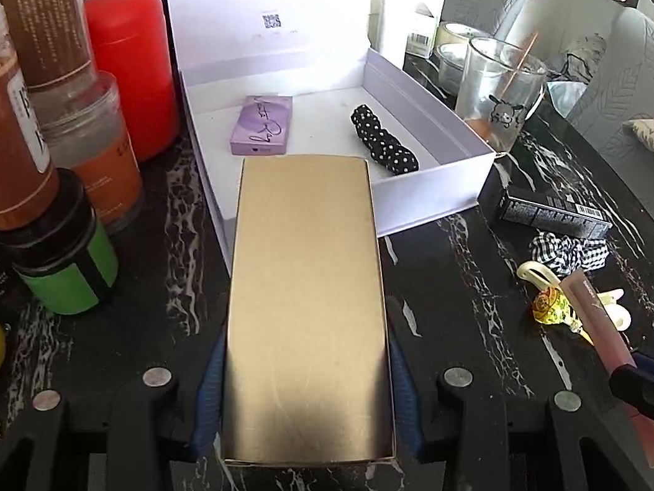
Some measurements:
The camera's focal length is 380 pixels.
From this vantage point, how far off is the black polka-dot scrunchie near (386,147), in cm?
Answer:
About 33.3 cm
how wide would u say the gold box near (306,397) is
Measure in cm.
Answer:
About 4.3 cm
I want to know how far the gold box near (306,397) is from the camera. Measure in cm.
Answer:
About 8.9 cm
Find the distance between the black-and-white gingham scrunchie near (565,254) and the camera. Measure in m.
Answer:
About 0.247 m
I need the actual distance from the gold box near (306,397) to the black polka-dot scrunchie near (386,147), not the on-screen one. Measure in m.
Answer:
About 0.273 m
